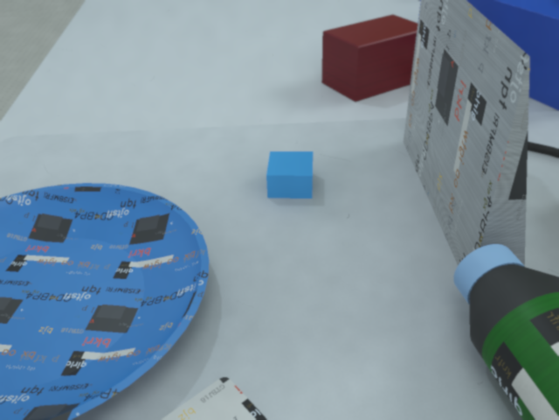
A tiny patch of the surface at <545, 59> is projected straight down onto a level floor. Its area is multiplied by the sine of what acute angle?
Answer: 0°.
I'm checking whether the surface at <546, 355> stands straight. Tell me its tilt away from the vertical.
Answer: 50°.
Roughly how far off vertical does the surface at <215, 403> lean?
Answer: 90°.
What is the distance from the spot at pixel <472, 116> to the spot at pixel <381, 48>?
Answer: 20.2cm.
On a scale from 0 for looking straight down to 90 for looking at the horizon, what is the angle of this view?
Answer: 53°.
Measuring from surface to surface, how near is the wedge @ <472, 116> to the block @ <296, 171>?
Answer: 7.1cm.
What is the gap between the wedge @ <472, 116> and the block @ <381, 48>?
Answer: 7.6cm.
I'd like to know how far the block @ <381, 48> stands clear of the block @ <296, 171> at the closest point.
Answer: 12.0cm.
